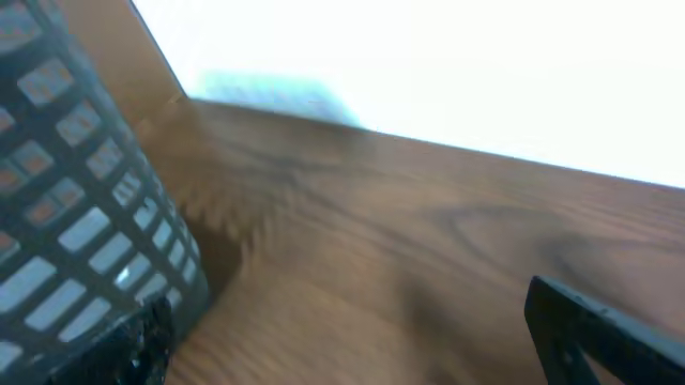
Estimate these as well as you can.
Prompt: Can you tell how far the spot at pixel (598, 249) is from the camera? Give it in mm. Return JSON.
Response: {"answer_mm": 265}

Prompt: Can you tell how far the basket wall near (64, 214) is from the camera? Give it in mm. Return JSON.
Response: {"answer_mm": 172}

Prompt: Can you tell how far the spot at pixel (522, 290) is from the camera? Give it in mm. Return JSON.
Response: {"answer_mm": 256}

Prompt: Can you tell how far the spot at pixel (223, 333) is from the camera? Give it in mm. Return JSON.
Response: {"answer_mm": 281}

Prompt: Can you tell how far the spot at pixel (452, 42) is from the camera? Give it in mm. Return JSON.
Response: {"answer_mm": 315}

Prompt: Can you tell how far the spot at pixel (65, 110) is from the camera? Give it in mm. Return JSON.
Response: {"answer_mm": 164}

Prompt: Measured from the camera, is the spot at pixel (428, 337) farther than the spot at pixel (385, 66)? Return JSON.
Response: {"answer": false}

